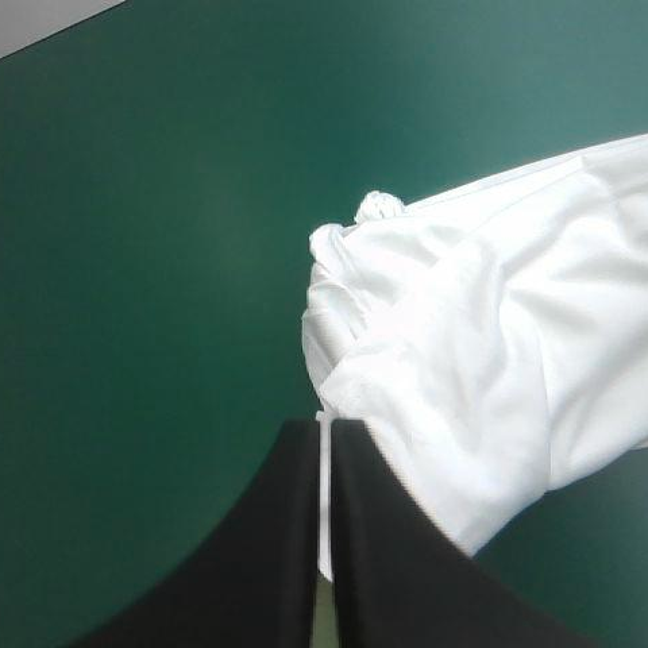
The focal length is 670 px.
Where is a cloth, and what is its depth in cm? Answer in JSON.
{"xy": [533, 323], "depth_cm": 33.7}
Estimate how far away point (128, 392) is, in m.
0.457
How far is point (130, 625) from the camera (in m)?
0.061
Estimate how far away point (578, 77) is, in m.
0.394
